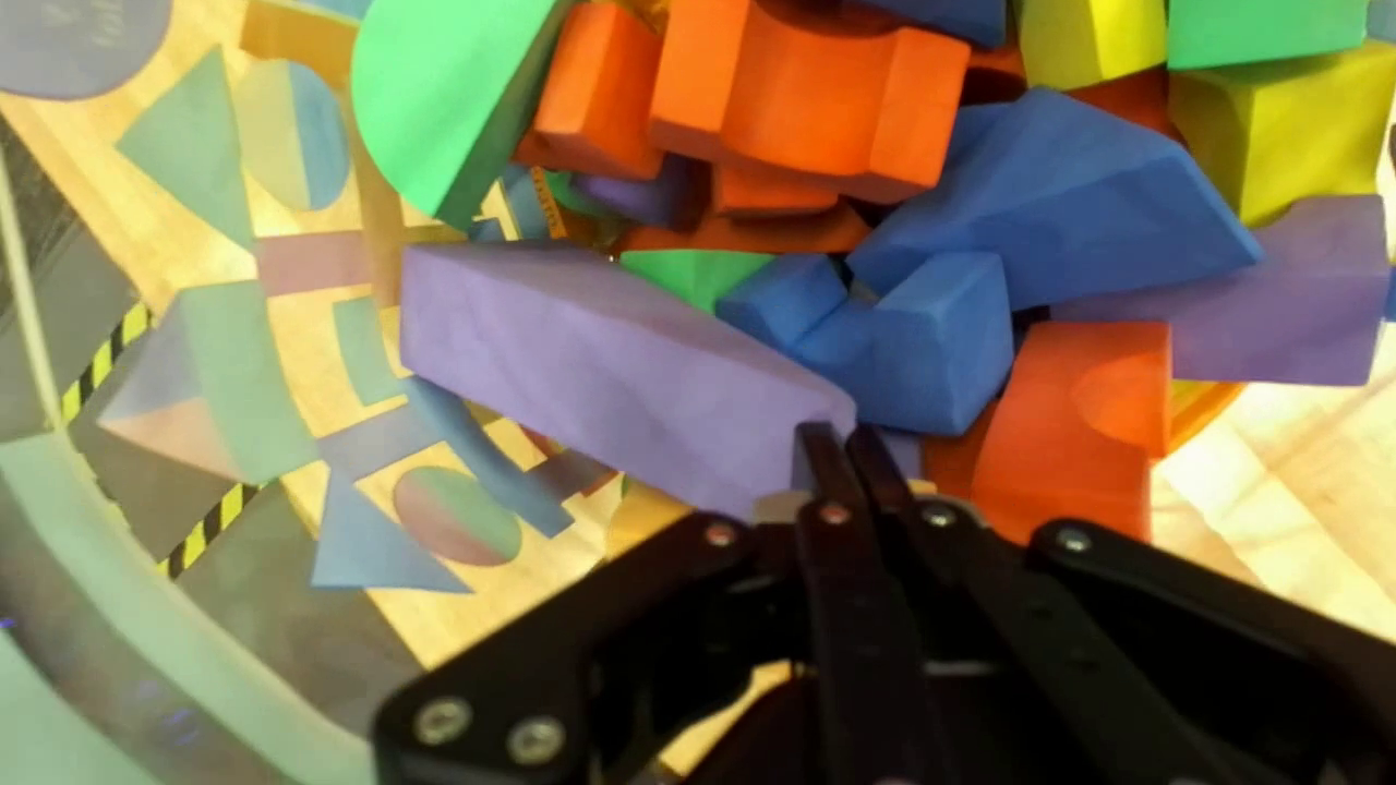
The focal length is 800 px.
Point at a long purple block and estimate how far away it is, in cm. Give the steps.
Position in the image: (611, 365)
Edge pixels: (576, 450), (655, 285)
Size in pixels = √((655 - 576)² + (450 - 285)²) = 183 px
Real size ≈ 4.7 cm
Distance from the camera = focal length × real size / size in pixels = 800 × 4.7 / 183 = 20.5 cm
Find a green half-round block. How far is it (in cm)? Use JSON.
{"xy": [443, 99], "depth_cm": 18.1}
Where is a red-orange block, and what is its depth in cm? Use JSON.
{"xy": [1063, 419], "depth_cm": 16.6}
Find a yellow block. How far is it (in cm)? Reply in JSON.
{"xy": [1288, 130], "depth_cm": 15.9}
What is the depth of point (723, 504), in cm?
18.3
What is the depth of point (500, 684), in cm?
8.8
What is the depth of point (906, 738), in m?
0.073
